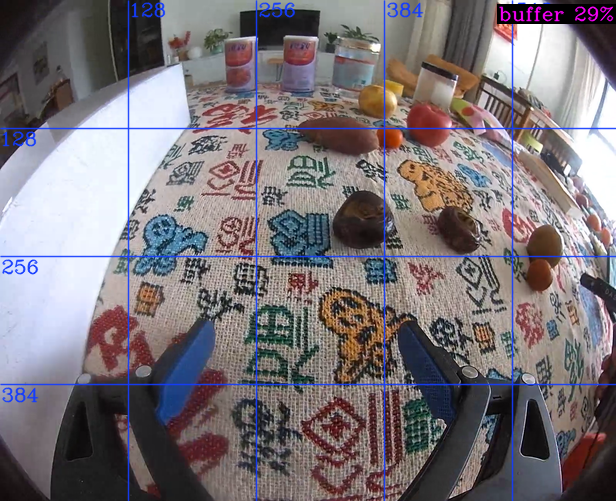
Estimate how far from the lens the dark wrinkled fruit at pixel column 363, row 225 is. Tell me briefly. Its depth is about 5.7 inches.
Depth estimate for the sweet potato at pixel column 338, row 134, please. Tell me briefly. About 8.8 inches.
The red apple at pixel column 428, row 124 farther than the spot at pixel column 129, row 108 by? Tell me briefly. Close to 4.8 inches.
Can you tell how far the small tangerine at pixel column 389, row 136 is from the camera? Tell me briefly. It's roughly 9.8 inches from the lens.
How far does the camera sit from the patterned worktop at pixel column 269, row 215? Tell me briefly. The depth is 7.0 inches.
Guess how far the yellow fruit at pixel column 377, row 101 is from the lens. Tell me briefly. It's roughly 11.7 inches from the lens.
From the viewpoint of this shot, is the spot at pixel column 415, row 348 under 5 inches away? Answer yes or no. Yes.
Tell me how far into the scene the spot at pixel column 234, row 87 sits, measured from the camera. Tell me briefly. 14.5 inches.
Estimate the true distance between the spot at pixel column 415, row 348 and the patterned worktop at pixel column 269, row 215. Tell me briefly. I get 5.3 inches.
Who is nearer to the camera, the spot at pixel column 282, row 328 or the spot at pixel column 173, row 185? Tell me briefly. The spot at pixel column 282, row 328 is the nearer one.
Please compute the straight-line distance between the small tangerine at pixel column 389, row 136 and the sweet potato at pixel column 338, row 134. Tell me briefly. Straight line: 2.9 inches.
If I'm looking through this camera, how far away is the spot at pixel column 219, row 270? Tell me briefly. 5.7 inches, roughly.
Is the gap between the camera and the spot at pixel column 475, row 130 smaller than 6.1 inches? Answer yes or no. No.
